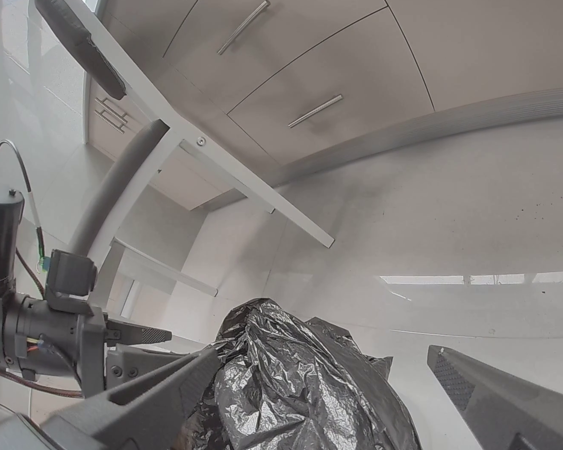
- Relative to the camera, is the point at [268, 261] farther off than the point at [476, 145]?
- yes
- How far does the point at [439, 58] sit from the point at [405, 368]?
- 51.9 centimetres
- Estimate how far the point at [422, 172] lies from the point at [186, 266] in the physical scene.
- 115.8 centimetres
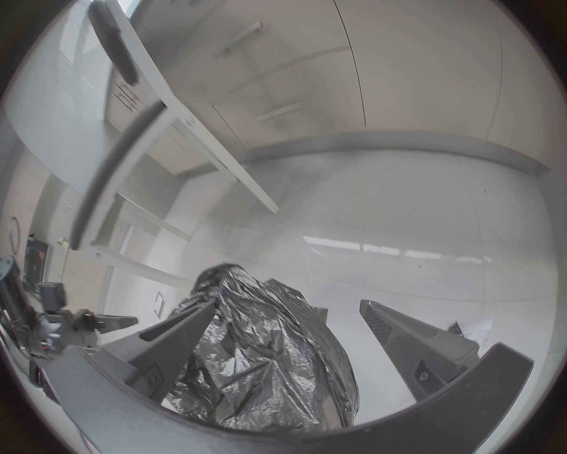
- Relative to the camera, is the point at [229, 93] farther off than the point at [250, 134]?
- no
- How far does the point at [212, 126] sit from the point at [283, 206]?
- 42.5 centimetres
- Estimate how far the point at [402, 164] lies from the point at [368, 205] in the physical scene.
- 19.5 centimetres
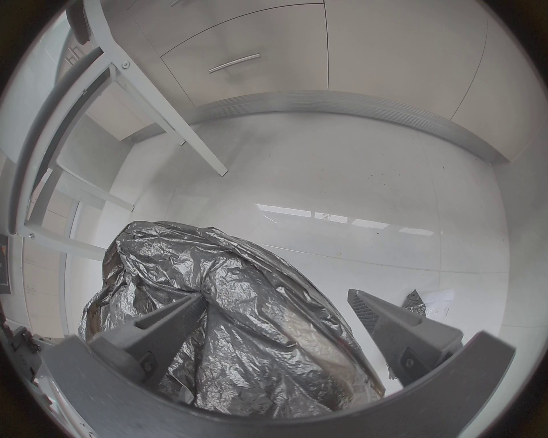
- Relative to the camera, is the point at [327, 166] farther off than the point at [242, 164]?
- no
- How far does the point at [280, 156] sit from the point at [341, 190]?
- 19.1 centimetres
- Estimate how far the point at [333, 211] lies from the point at [327, 166] in the physical scene.
- 12.4 centimetres
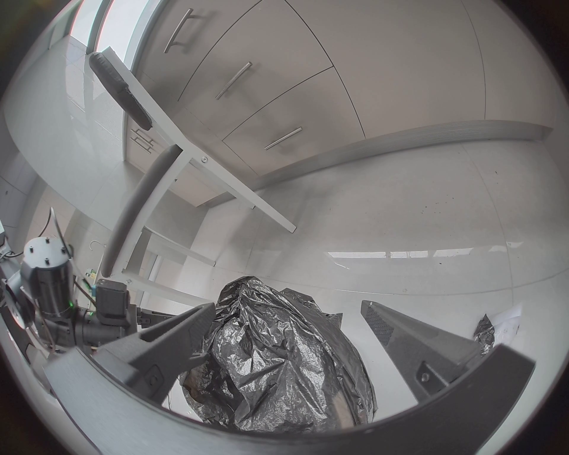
- Relative to the camera, is the point at [371, 198] farther off than the point at [174, 126]?
- yes
- How far does the point at [415, 184] sit from the point at [386, 189]?
- 8.6 centimetres
- Estimate how far the point at [272, 135] lies from the point at [323, 131] in the physical scene.
- 16.6 centimetres
